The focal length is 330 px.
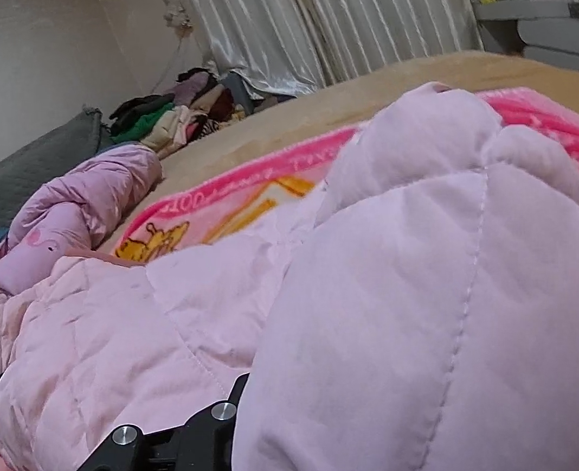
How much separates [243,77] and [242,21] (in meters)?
0.484

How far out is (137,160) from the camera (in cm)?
116.1

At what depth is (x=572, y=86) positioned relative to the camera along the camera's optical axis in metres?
0.468

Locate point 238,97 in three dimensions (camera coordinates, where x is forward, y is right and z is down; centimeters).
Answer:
(248.1, -42.8, -109.5)

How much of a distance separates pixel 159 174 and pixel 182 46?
5.932ft

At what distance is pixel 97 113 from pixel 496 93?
2.230 metres

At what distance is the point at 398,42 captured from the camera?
2.223 meters

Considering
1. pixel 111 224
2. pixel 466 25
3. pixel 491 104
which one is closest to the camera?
pixel 491 104

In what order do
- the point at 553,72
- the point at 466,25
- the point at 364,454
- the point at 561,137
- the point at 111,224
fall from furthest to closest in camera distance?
the point at 466,25 > the point at 111,224 > the point at 553,72 > the point at 561,137 > the point at 364,454

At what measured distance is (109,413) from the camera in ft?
0.443

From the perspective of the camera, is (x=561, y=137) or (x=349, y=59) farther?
(x=349, y=59)

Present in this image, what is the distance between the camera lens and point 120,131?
1887 millimetres

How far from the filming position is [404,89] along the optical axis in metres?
0.875

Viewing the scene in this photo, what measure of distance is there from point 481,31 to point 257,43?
1.801 meters

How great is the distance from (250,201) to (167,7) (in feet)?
8.830

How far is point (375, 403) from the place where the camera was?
48mm

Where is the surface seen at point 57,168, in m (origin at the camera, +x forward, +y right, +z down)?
(1.496, -1.297, -0.399)

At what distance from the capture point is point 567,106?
399 millimetres

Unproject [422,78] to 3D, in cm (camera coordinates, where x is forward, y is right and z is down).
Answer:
(94.0, 41.4, -52.5)

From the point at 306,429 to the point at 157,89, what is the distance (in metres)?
3.094

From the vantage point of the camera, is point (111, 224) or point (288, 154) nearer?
point (288, 154)

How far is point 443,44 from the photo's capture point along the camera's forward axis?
7.061 feet

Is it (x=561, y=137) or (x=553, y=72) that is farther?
(x=553, y=72)
